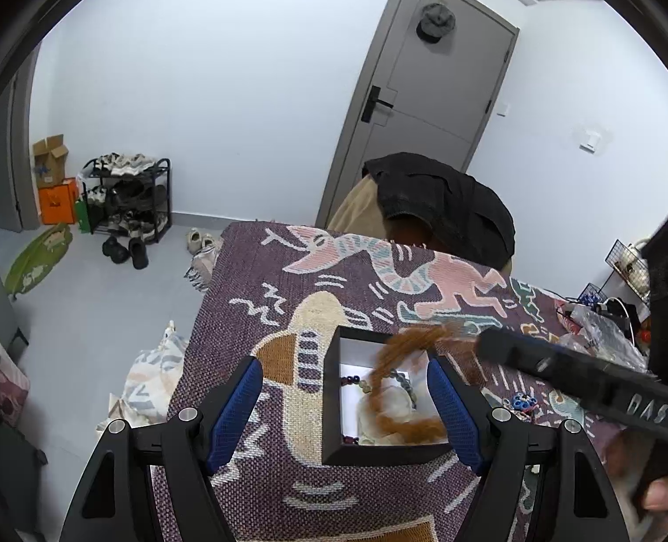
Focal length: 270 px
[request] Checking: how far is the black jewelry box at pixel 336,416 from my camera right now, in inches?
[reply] about 7.1 inches
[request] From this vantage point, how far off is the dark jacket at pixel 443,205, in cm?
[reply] about 65.3 centimeters
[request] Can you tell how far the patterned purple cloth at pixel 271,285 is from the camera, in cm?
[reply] about 34.9 centimeters
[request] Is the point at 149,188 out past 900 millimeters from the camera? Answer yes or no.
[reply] yes
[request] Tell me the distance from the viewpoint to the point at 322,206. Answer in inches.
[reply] about 67.5 inches
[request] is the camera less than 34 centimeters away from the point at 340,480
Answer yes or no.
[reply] yes
